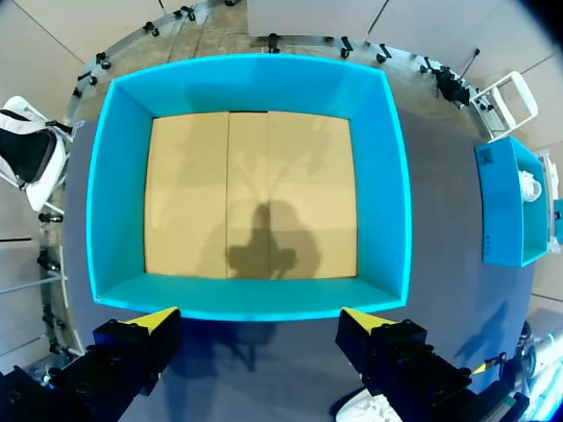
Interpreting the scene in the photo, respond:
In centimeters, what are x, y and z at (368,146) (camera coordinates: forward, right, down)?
(30.5, 13.2, -9.8)

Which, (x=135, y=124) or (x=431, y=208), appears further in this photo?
(x=431, y=208)

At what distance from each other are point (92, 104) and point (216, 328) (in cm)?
181.8

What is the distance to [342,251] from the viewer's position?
0.345 metres

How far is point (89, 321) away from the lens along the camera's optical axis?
28.9 centimetres

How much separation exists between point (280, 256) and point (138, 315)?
284 millimetres

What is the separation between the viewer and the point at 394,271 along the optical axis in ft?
0.766

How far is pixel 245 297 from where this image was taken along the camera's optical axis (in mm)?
242

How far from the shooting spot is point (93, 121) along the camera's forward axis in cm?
32.2

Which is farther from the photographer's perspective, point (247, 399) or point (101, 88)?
point (101, 88)

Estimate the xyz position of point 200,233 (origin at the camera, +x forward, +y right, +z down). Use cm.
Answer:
(32.6, -12.5, 3.5)

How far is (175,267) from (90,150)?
31.7 centimetres

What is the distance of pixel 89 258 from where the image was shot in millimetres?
179

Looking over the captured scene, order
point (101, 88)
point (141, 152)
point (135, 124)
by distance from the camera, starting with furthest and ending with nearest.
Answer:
point (101, 88) > point (141, 152) > point (135, 124)

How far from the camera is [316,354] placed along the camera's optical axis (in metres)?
0.333

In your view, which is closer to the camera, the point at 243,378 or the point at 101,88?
the point at 243,378

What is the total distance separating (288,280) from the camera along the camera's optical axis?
1.070 ft

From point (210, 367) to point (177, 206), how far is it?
0.295 m

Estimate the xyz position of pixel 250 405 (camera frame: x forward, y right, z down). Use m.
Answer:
(0.311, -0.051, 0.390)

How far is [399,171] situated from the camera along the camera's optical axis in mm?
227

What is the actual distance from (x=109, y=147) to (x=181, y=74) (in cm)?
13.5

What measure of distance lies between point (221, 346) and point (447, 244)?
49.9 centimetres

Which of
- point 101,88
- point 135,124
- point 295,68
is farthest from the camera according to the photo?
point 101,88
